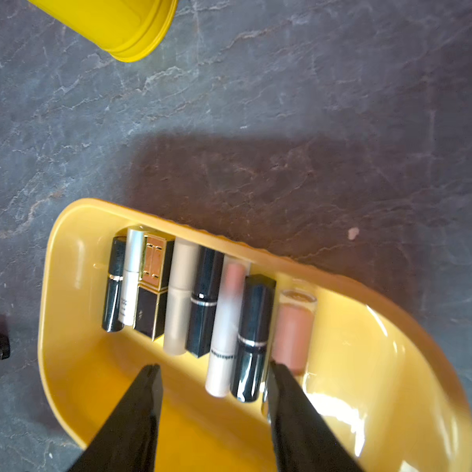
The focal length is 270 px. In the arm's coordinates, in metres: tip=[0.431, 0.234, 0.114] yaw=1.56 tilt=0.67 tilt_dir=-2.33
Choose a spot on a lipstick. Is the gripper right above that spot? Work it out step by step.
Lipstick: pixel (260, 286)
Where the gripper would land: (277, 316)
Error right in the picture: about -0.010 m
Error up in the picture: about 0.016 m
Picture right, in the arm's axes = (cos(yaw), sin(yaw)) = (cos(1.56), sin(1.56)) = (0.011, 1.000)
Picture up, in the arm's axes = (-sin(yaw), cos(yaw)) = (-1.000, 0.011)
Move = error right * picture right + error up * picture up = -0.010 * (0.011, 1.000) + 0.016 * (-1.000, 0.011) = (-0.016, -0.010) m
Goal = tip + move = (0.431, 0.234) + (-0.016, -0.010) = (0.415, 0.224) m
Distance to move = sqrt((-0.016)^2 + (-0.010)^2) = 0.019 m
Lined up (within 0.02 m)? 0.019 < 0.02, so yes
